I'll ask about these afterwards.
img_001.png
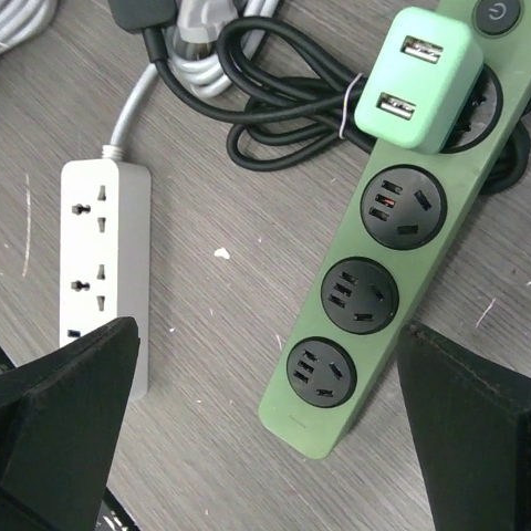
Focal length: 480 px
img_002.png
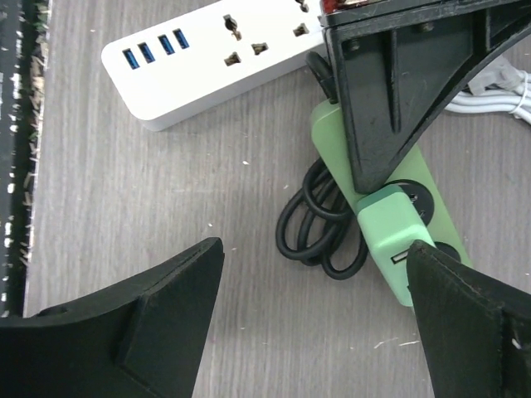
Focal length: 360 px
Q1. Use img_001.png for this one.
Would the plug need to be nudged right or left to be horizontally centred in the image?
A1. left

